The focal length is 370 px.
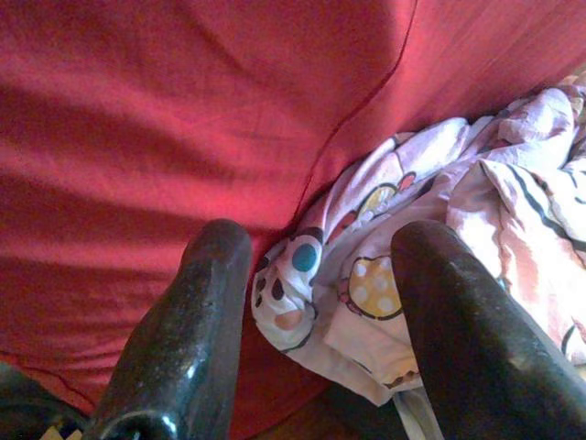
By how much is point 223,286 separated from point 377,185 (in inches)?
13.67

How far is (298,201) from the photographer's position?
0.369m

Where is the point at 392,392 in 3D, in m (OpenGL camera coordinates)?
(0.110, -0.187, -0.399)

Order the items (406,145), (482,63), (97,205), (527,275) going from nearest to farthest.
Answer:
(97,205)
(527,275)
(482,63)
(406,145)

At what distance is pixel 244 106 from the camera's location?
0.173 m

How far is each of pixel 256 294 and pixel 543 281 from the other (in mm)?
274

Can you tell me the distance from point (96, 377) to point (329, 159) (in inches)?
12.01

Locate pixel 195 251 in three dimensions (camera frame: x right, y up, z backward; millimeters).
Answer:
(-22, -7, -83)

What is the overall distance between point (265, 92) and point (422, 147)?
32.3cm

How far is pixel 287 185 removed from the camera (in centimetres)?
30.6

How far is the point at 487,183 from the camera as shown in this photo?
366 millimetres

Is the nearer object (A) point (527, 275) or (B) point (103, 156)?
(B) point (103, 156)

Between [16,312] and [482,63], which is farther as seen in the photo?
[482,63]

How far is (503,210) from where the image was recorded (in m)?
0.360

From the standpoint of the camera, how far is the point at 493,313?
6.3 centimetres

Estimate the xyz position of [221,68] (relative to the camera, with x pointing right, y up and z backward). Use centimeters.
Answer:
(-2.7, 5.9, -14.4)

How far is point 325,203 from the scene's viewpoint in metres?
0.392

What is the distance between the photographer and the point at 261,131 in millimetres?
201

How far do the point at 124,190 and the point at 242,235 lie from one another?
9.3cm

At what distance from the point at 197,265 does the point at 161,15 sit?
8.4 centimetres

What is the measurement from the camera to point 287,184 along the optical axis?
0.302 m

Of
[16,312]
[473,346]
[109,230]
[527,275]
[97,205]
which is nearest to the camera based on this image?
[473,346]

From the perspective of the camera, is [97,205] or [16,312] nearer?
[97,205]
